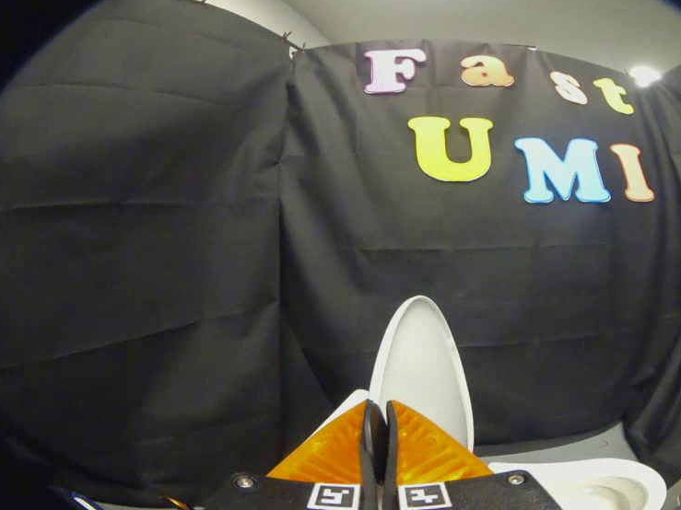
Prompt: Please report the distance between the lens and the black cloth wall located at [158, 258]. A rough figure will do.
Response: 690 mm

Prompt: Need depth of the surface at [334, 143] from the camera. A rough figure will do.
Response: 1094 mm

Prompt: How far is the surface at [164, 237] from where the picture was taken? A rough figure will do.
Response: 713 mm

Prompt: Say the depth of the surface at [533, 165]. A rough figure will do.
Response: 945 mm

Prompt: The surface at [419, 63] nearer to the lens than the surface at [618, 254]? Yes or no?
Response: No

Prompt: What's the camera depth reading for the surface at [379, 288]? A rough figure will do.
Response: 1035 mm

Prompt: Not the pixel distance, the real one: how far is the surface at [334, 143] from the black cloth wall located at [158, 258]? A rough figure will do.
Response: 778 mm

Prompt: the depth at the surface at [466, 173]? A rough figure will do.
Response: 1010 mm

